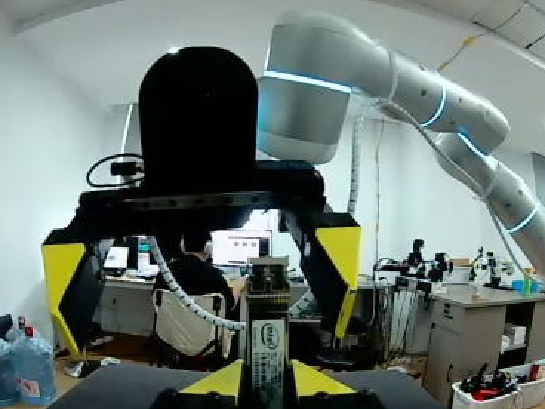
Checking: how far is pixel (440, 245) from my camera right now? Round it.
About 301cm
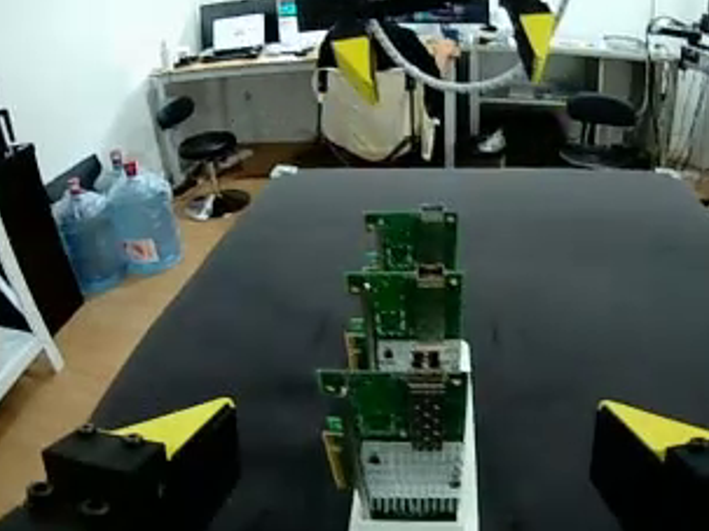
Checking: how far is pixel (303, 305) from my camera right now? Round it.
About 51cm
